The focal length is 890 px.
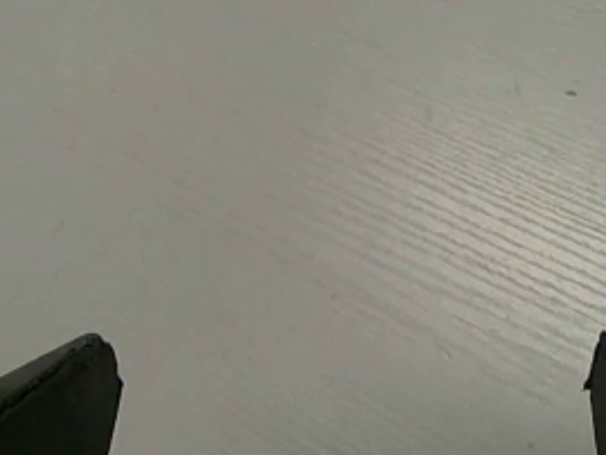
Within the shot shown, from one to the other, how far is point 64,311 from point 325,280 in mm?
110

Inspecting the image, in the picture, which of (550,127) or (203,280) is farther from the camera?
(203,280)

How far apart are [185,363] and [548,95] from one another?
0.168m

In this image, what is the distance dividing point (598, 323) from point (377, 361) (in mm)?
79

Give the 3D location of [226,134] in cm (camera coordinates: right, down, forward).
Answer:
(-2.9, -3.6, 35.2)

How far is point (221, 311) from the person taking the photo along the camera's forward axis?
340 mm

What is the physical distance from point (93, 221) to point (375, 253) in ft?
0.389

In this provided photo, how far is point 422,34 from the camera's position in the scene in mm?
333

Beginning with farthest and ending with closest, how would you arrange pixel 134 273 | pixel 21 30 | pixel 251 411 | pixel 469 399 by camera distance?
pixel 21 30 → pixel 134 273 → pixel 251 411 → pixel 469 399

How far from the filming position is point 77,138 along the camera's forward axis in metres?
0.375

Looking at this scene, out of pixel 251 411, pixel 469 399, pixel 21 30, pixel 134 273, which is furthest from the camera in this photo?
pixel 21 30

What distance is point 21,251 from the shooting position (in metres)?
0.374

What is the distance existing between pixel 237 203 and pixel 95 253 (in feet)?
0.207

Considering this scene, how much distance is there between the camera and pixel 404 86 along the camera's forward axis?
33.1cm

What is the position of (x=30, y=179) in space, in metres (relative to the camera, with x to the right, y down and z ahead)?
(-0.112, -0.020, 0.379)

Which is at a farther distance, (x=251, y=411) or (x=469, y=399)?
(x=251, y=411)

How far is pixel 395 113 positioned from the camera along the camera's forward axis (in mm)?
331

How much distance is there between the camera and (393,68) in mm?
334

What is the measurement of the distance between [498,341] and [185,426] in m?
0.123

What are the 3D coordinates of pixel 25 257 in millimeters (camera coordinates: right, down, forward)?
(-112, 13, 373)

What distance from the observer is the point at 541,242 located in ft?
1.000

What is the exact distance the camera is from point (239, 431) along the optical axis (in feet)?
1.080
